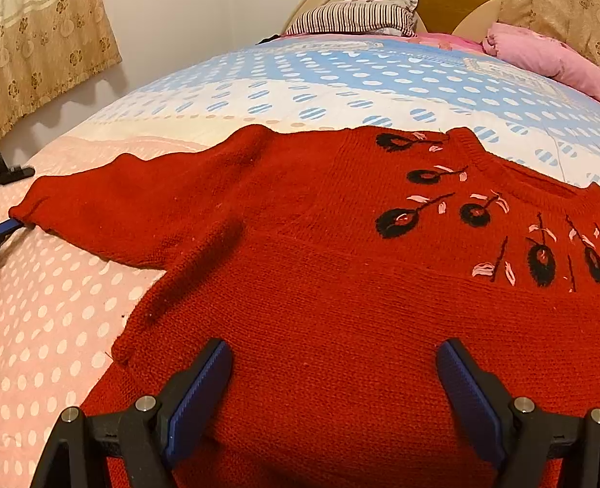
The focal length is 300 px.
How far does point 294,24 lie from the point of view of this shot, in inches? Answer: Around 46.9 in.
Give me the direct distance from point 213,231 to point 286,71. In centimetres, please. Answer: Around 47.0 cm.
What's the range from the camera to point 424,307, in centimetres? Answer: Around 11.5 cm.
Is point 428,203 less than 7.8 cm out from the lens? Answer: No.
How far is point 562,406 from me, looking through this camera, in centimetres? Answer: Around 6.9 cm.
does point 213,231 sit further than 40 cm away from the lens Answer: No.
